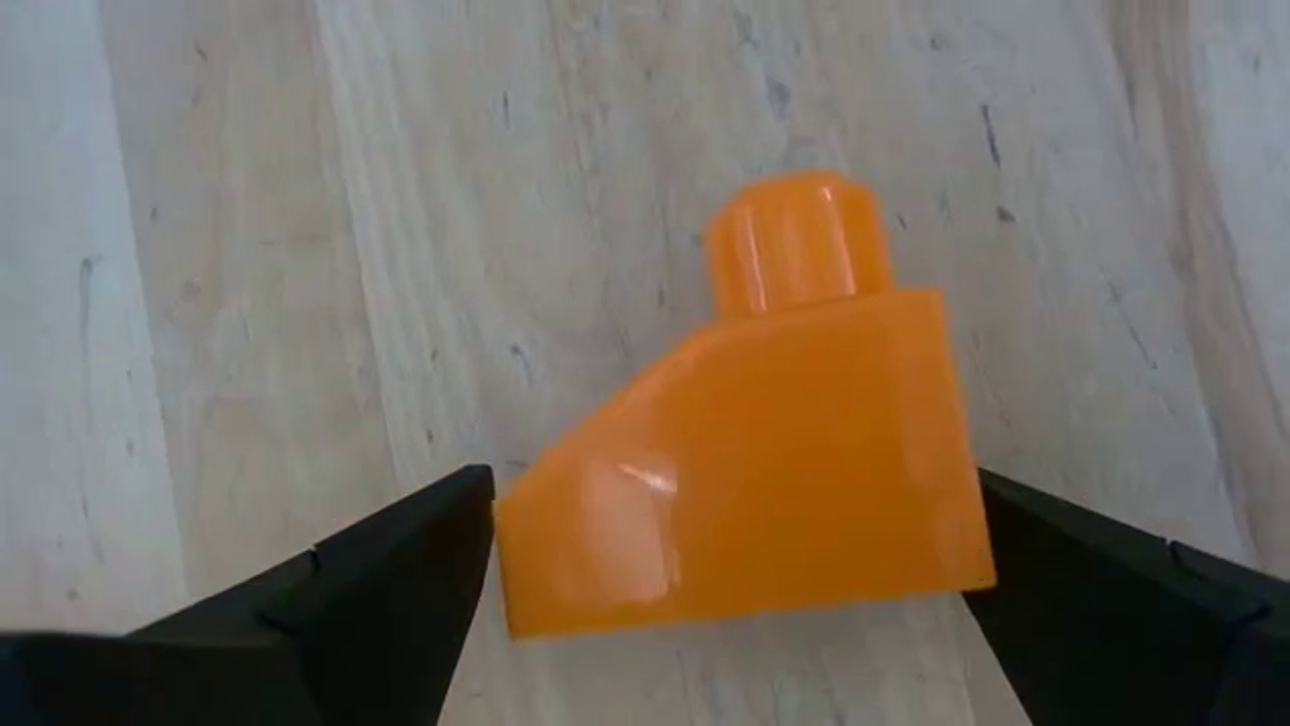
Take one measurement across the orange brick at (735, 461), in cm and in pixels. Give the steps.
Physical size: about 5.5 cm
Edges: (709, 228), (752, 611)
Apparent size = sqrt((752 - 709)^2 + (611 - 228)^2) = 385 px
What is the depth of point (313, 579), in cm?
6.7
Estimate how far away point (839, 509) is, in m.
0.083
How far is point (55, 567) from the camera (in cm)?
13.3
